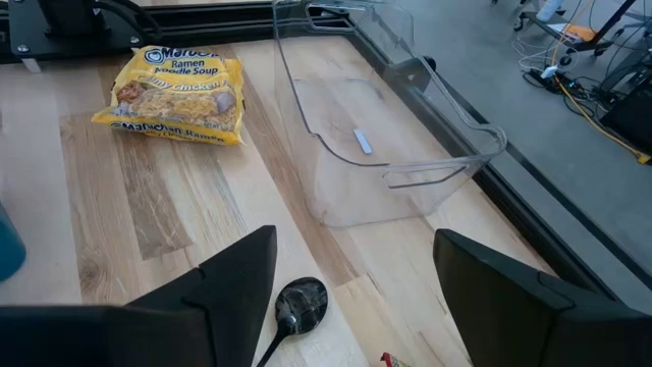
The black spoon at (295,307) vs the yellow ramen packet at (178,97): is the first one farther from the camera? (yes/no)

no

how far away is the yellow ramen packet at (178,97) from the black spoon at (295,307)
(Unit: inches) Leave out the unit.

9.1

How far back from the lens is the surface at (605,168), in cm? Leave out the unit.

203.4

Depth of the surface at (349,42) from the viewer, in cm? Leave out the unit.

54.0

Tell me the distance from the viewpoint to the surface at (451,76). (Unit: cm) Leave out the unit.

236.1

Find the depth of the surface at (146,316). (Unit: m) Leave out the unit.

0.042

